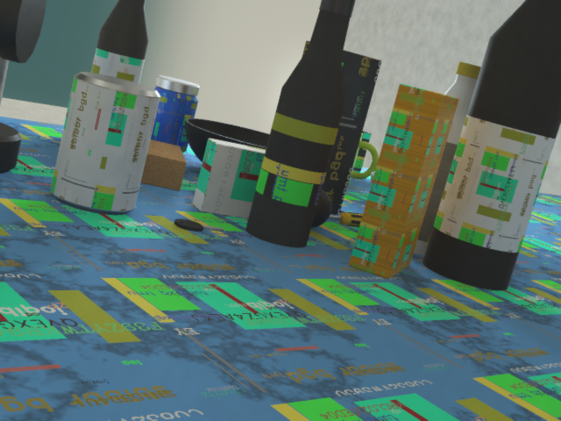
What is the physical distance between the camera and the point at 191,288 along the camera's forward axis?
577 millimetres

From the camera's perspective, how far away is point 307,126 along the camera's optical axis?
74.7cm

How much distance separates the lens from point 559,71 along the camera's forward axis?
771 millimetres

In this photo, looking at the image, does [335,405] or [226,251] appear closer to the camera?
[335,405]

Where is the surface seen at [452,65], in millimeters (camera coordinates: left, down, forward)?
(-962, -810, 4676)

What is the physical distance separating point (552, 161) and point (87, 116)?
11.699 feet

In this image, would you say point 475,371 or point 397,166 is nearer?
point 475,371

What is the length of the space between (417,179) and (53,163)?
14.94 inches

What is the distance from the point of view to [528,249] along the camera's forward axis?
3.636 feet

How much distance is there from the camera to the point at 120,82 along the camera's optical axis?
719 mm

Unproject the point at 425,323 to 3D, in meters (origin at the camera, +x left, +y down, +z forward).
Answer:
(-0.111, 0.086, 0.641)

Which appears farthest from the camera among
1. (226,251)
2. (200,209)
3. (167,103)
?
(167,103)

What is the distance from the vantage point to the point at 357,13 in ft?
18.406

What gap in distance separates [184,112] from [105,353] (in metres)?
0.703

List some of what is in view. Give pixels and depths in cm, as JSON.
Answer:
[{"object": "box", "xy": [228, 178], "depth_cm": 82.2}, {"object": "key", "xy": [195, 225], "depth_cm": 74.3}]

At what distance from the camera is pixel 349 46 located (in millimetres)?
5641

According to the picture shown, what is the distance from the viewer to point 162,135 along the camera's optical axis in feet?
3.620

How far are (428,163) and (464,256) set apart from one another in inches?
4.44
